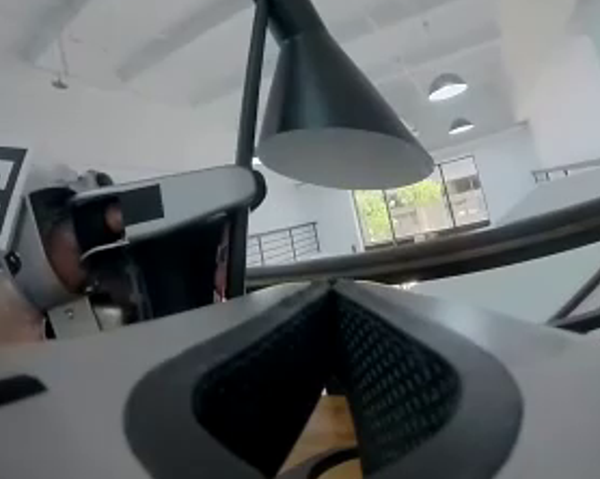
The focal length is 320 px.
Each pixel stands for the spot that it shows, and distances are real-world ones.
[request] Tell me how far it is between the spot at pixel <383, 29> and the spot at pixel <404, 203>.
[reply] 424.8 cm
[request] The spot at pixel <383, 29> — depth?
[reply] 400.2 cm
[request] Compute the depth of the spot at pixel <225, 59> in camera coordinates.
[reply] 463.1 cm
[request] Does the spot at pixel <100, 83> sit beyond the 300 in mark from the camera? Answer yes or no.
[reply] no
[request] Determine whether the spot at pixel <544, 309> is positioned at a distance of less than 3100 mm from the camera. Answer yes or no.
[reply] yes
